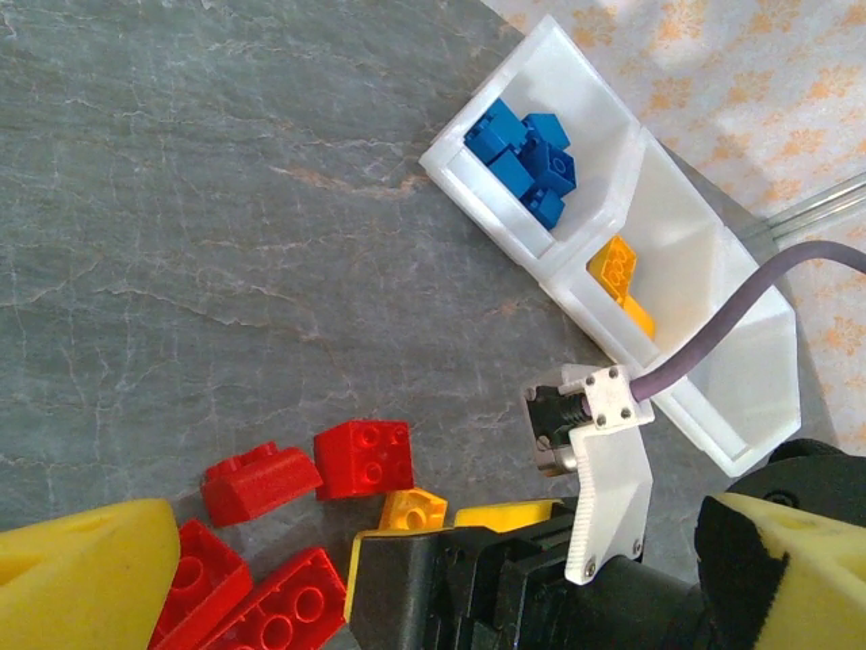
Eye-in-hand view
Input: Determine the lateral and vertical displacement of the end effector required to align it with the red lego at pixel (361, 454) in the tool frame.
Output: left: 3.1 cm / down: 8.1 cm
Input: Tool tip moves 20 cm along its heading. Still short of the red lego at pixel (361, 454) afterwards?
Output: no
